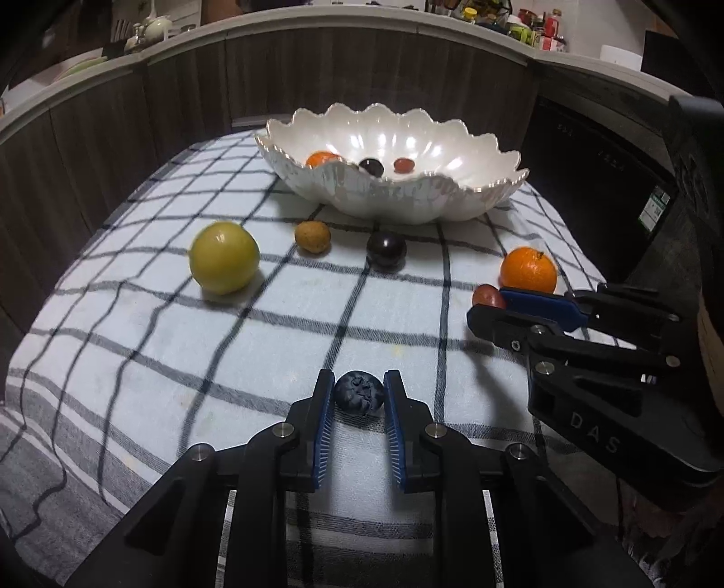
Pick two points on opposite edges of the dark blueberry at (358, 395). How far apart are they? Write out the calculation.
Physical span ~ 2.0 cm
Edge pixels: (358, 416), (360, 370)
Span in the image = sqrt((360 - 358)**2 + (416 - 370)**2) = 46 px
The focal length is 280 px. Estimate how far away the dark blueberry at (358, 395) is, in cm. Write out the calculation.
Depth = focal length * physical span / span in the image = 280 * 2.0 / 46 = 12.2 cm
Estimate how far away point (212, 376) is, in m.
0.134
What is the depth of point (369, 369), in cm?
14.7
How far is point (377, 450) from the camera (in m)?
0.118
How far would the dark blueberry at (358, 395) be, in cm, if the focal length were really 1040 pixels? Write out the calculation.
Depth = focal length * physical span / span in the image = 1040 * 2.0 / 46 = 45.2 cm
